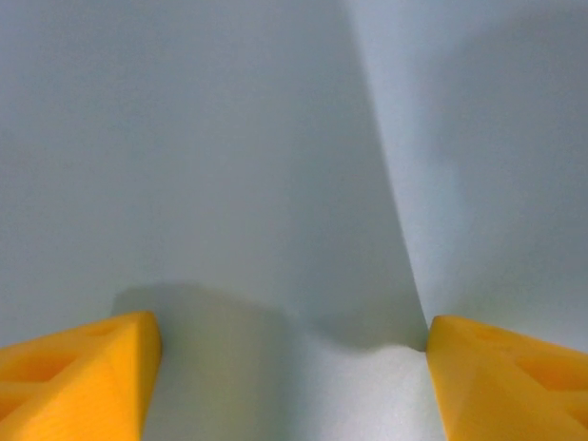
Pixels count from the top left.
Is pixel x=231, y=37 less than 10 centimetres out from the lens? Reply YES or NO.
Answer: YES.
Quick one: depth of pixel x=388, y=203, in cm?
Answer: 8.9 centimetres.
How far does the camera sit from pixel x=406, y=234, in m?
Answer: 0.090 metres.
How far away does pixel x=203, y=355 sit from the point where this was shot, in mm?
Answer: 94 millimetres.
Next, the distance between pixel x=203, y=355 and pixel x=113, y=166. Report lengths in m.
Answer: 0.051 metres.
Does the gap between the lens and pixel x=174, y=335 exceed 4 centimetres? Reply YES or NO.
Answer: YES.
